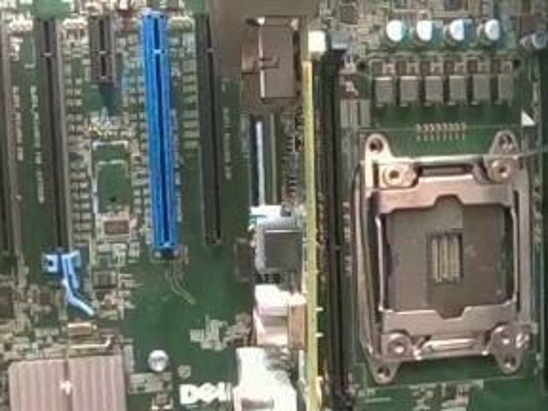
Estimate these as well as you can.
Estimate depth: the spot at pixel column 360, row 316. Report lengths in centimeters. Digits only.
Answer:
30.9
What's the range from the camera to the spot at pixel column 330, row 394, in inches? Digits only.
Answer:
12.1
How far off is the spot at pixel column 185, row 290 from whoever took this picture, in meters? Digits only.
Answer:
0.300
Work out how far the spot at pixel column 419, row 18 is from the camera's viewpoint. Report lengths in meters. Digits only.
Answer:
0.314
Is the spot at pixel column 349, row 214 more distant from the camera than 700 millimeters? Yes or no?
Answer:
no
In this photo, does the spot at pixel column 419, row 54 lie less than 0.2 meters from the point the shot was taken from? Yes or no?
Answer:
no
